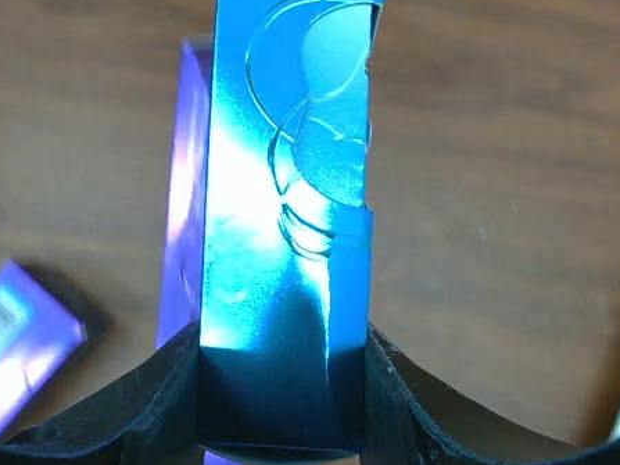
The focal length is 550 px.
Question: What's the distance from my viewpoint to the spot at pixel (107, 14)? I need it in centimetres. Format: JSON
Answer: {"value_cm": 29.1}

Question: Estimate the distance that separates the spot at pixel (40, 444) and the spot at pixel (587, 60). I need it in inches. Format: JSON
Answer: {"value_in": 12.4}

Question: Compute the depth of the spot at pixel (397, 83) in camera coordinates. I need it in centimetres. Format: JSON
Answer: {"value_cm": 29.2}

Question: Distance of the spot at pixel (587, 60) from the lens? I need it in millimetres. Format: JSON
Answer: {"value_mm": 297}

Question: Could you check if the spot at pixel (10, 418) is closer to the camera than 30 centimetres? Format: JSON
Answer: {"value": true}

